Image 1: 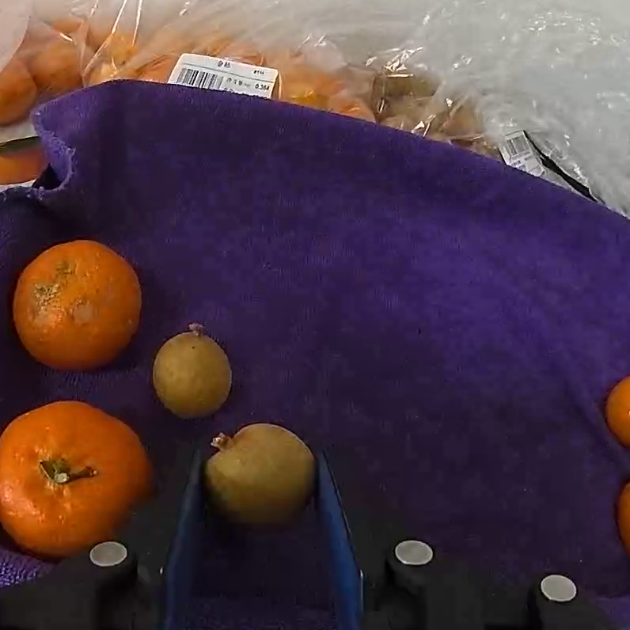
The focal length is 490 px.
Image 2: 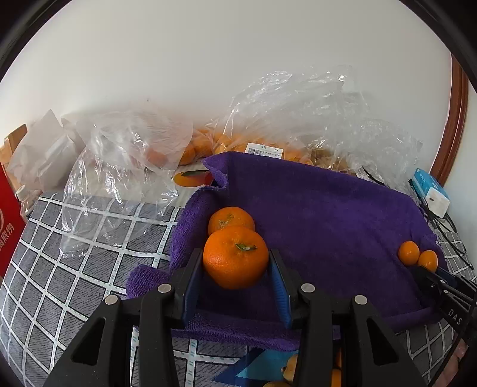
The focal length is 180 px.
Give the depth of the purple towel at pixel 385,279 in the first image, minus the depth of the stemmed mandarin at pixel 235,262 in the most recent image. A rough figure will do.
0.10 m

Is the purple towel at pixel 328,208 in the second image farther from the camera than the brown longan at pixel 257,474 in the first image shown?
yes

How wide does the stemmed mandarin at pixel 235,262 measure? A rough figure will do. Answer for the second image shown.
~0.04 m

